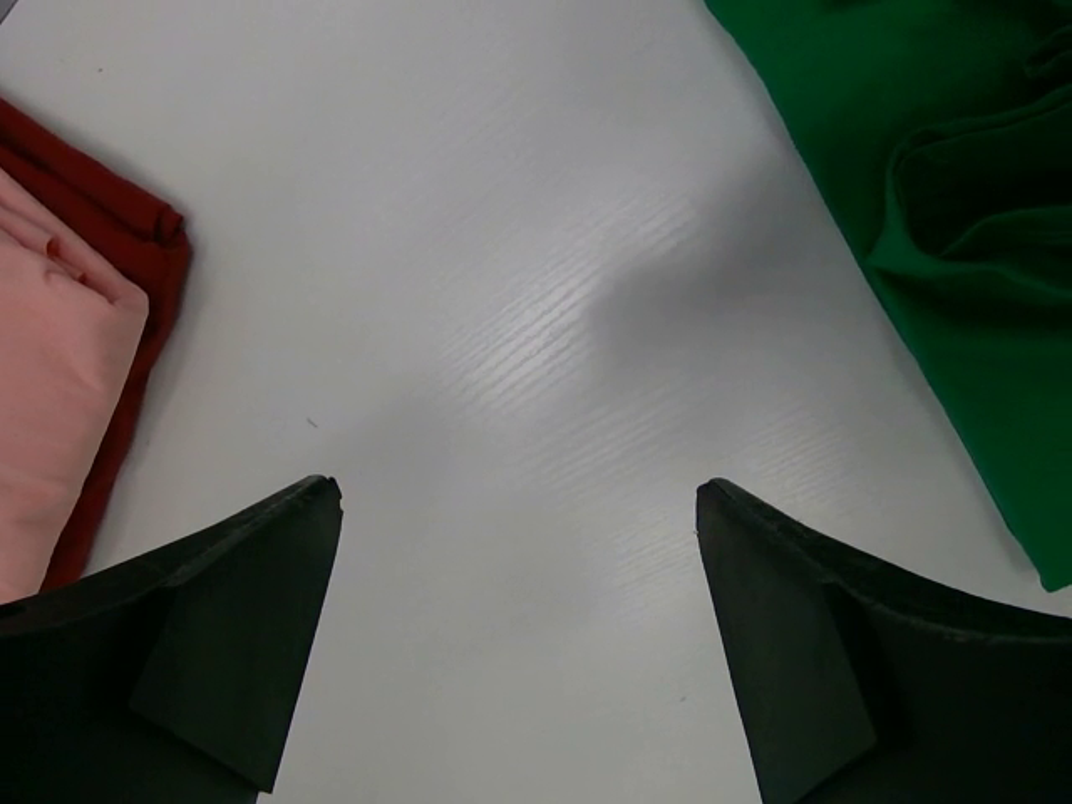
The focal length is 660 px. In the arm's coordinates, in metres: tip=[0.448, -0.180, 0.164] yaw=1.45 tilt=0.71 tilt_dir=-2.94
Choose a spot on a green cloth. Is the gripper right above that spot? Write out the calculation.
Green cloth: pixel (925, 109)
Where the gripper would land: (616, 378)
Error right in the picture ≈ 0.107 m
Error up in the picture ≈ 0.100 m
Picture right, in the arm's axes = (cos(yaw), sin(yaw)) = (cos(1.45), sin(1.45)) = (0.121, 0.993)
Picture up, in the arm's axes = (-sin(yaw), cos(yaw)) = (-0.993, 0.121)
Move = error right * picture right + error up * picture up = 0.107 * (0.121, 0.993) + 0.100 * (-0.993, 0.121) = (-0.086, 0.118) m
New position = tip + move = (0.448, -0.180) + (-0.086, 0.118) = (0.362, -0.062) m
Distance to move = sqrt((-0.086)^2 + 0.118^2) = 0.146 m
Lined up (within 0.02 m)? 0.146 >= 0.02, so no
